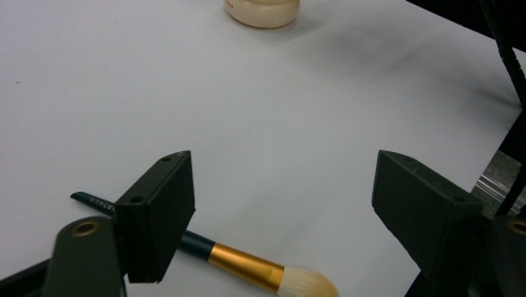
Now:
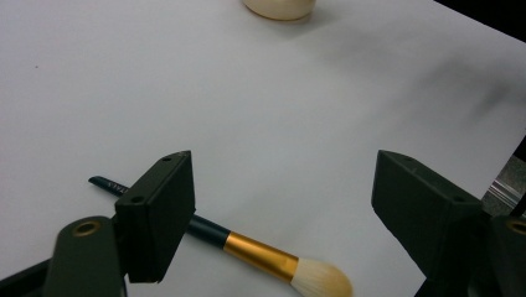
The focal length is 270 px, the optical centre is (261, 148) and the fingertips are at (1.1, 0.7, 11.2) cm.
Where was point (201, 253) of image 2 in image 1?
[186, 266]
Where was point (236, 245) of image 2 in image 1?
[220, 257]
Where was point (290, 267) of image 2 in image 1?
[276, 277]
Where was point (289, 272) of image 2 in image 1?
[276, 282]
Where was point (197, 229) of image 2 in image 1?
[182, 242]
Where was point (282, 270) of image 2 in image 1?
[268, 280]
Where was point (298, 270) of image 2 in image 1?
[283, 279]
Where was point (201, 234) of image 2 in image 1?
[186, 247]
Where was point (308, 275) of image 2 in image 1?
[293, 284]
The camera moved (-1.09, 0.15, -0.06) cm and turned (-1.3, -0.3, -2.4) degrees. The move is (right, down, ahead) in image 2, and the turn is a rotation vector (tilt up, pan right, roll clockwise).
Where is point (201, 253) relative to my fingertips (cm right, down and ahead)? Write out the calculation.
Same point in image 1: (186, 266)
Lens distortion: small
Corrected for the turn = (186, 266) rotated by (1.3, 0.3, 2.4) degrees = (184, 255)
Disparity in x = 184 - 201 = -17 px
Pixels from centre = 184 - 261 = -77 px
Depth = (focal length * move right - pixels from centre * move ahead) / disparity = (270 * (-1.09) - (-77) * (-0.06)) / (-17) = (-294.3 - 4.62) / (-17) = -298.92 / (-17) = 17.6 cm
Right of the camera ~ -3.9 cm
Down from the camera ~ 7.0 cm
From the fingertips = (right, down, depth) - fingertips = (-3.9, 7.0, 17.6) - (1.1, 0.7, 11.2) = (-5.0, 6.3, 6.4) cm
Between the fingers? no
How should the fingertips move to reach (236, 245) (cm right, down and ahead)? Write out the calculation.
Same point in image 1: (220, 257)
Lens distortion: small
Corrected for the turn = (220, 257) rotated by (1.3, 0.3, 2.4) degrees = (217, 248)
Disparity in x = 217 - 236 = -19 px
Pixels from centre = 217 - 261 = -44 px
Depth = (focal length * move right - pixels from centre * move ahead) / disparity = (270 * (-1.09) - (-44) * (-0.06)) / (-19) = (-294.3 - 2.64) / (-19) = -296.94 / (-19) = 15.6 cm
Right of the camera = (x - centre x) * depth / focal length = (236 - 261) * 15.6 / 270 = -1.4 cm
Down from the camera = (y - centre y) * depth / focal length = (245 - 148) * 15.6 / 270 = 5.6 cm
From the fingertips = (right, down, depth) - fingertips = (-1.4, 5.6, 15.6) - (1.1, 0.7, 11.2) = (-2.5, 4.9, 4.4) cm
Between the fingers? no
